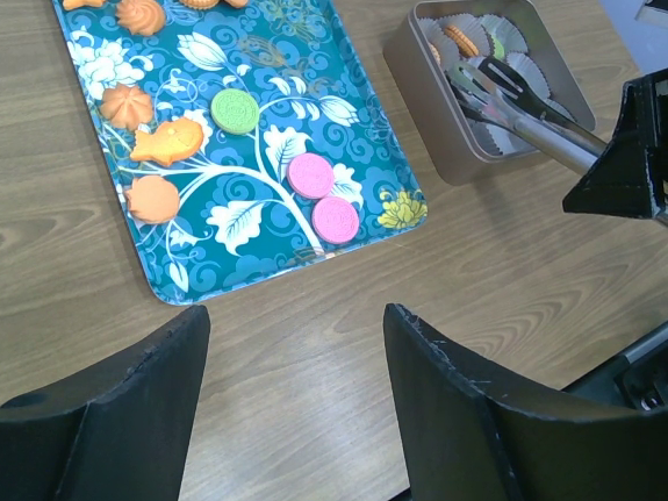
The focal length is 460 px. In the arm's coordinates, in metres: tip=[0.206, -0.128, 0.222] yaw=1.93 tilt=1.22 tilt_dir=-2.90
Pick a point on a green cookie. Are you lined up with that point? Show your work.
Green cookie: pixel (235, 112)
Spot straight below the gripper: (213, 371)
Offset right in the image ≈ 0.006 m
Offset up in the image ≈ 0.223 m
Image right, in the arm's axes = (cos(yaw), sin(yaw)) = (cos(1.93), sin(1.93)) = (-0.352, 0.936)
Image up, in the arm's axes = (-sin(yaw), cos(yaw)) = (-0.936, -0.352)
Move = offset right × image right + offset up × image up = 0.006 × (-0.352, 0.936) + 0.223 × (-0.936, -0.352) = (-0.211, -0.073) m
Goal = tip + move = (0.206, -0.128) + (-0.211, -0.073) = (-0.005, -0.201) m
Distance to move = √((-0.211)² + (-0.073)²) = 0.223 m
Lined up (within 0.02 m)? 0.223 ≥ 0.02, so no
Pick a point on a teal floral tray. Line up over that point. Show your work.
Teal floral tray: pixel (241, 231)
Spot straight below the gripper: (213, 371)
Offset right in the image ≈ 0.016 m
Offset up in the image ≈ 0.113 m
Image right, in the arm's axes = (cos(yaw), sin(yaw)) = (cos(1.93), sin(1.93)) = (-0.352, 0.936)
Image up, in the arm's axes = (-sin(yaw), cos(yaw)) = (-0.936, -0.352)
Move = offset right × image right + offset up × image up = 0.016 × (-0.352, 0.936) + 0.113 × (-0.936, -0.352) = (-0.111, -0.025) m
Goal = tip + move = (0.206, -0.128) + (-0.111, -0.025) = (0.095, -0.153) m
Distance to move = √((-0.111)² + (-0.025)²) = 0.114 m
Already lined up (within 0.02 m)? 0.114 ≥ 0.02, so no
